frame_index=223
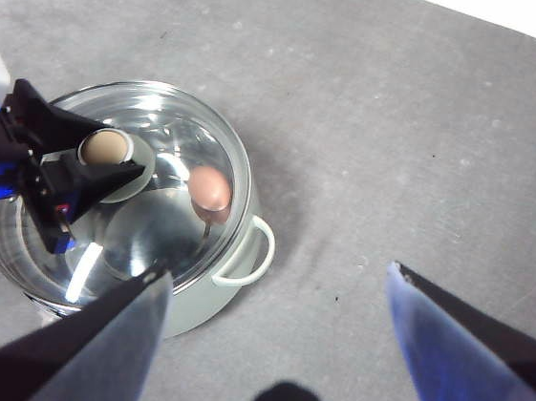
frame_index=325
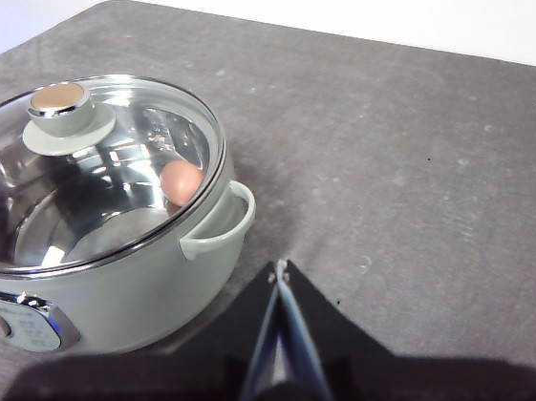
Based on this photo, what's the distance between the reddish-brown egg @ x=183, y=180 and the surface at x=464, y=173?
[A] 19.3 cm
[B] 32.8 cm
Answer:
[B]
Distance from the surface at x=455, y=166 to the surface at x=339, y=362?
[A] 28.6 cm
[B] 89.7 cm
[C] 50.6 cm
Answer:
[C]
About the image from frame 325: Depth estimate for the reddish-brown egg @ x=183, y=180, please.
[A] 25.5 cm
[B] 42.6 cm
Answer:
[B]
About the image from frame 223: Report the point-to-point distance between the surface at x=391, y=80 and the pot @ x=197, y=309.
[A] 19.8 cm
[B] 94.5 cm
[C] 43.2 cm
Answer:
[C]
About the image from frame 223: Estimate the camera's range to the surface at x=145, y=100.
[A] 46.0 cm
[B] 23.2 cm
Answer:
[A]
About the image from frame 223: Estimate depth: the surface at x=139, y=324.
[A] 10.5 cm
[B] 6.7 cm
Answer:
[A]
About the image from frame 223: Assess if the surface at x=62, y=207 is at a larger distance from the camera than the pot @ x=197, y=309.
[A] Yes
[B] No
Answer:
[B]
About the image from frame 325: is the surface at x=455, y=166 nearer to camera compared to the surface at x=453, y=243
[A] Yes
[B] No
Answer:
[B]
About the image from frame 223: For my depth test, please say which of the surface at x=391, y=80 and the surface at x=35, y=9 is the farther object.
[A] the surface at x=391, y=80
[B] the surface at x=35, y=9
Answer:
[B]
